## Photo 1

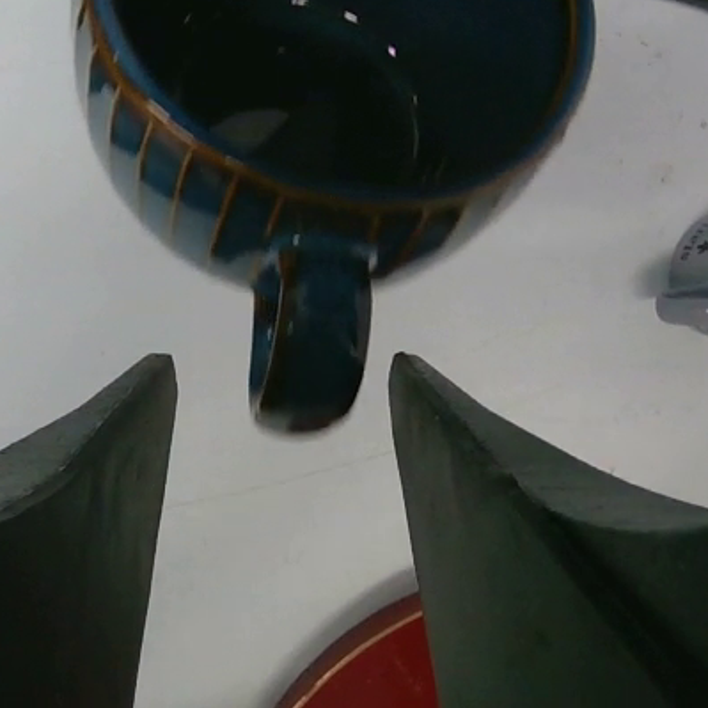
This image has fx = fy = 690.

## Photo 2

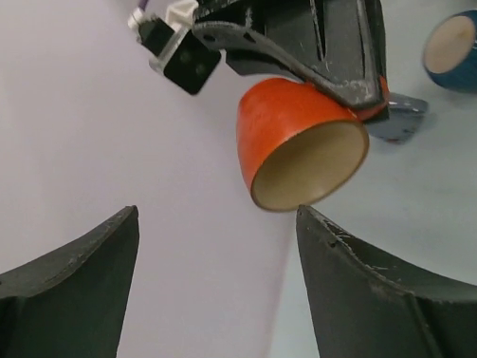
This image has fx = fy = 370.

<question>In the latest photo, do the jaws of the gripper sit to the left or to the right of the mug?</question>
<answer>left</answer>
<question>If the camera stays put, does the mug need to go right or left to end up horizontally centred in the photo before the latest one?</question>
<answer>right</answer>
